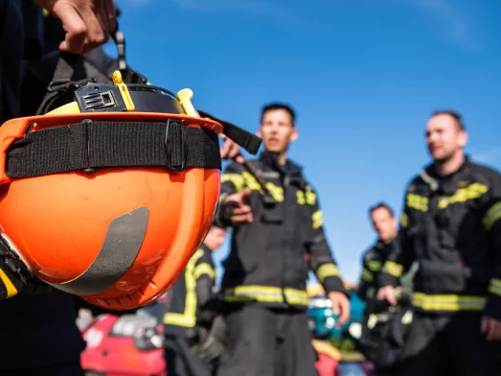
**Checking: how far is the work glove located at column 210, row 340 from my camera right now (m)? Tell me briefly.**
Its depth is about 3.0 m.

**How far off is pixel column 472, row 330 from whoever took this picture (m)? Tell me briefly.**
It's about 3.1 m away.

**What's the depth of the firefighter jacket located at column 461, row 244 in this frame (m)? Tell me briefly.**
It's about 3.3 m away.

